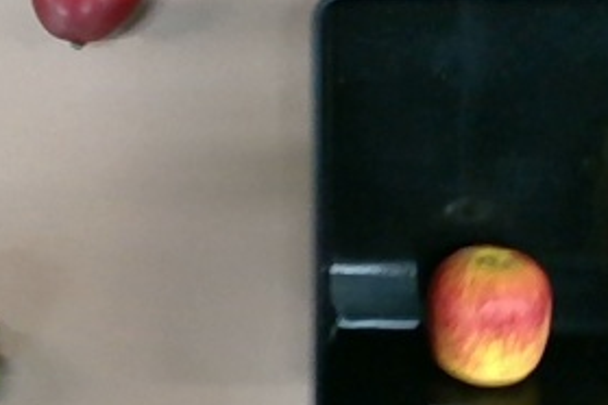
**Question:** Which half of the photo would a careless crop have to discard to lose the apple, right or left?
**Answer:** right

**Question:** Is there more horizontal room between the apple and the right edge of the photo than between it and the left edge?
**Answer:** no

